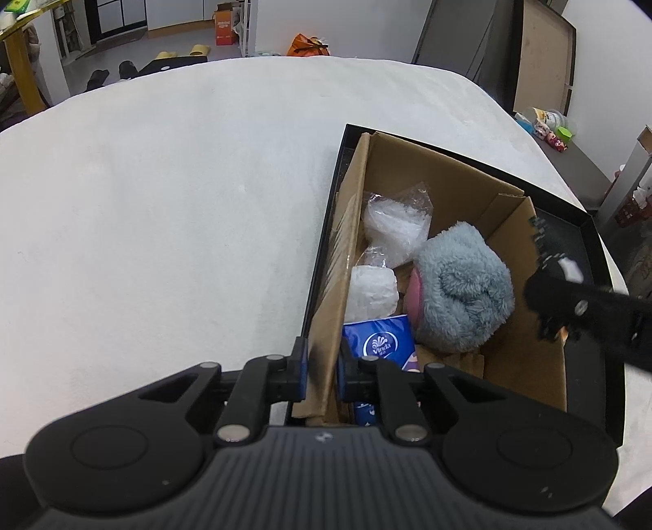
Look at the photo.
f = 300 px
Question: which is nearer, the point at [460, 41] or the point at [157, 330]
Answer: point at [157, 330]

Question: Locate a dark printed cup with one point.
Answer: No dark printed cup in view.

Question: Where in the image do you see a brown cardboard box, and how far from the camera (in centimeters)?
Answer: [525, 359], 16.4 centimeters

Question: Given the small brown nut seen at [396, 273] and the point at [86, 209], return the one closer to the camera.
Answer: Can't see any small brown nut.

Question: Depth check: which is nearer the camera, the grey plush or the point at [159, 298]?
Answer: grey plush

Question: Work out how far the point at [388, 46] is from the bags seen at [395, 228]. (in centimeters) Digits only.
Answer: 157.9

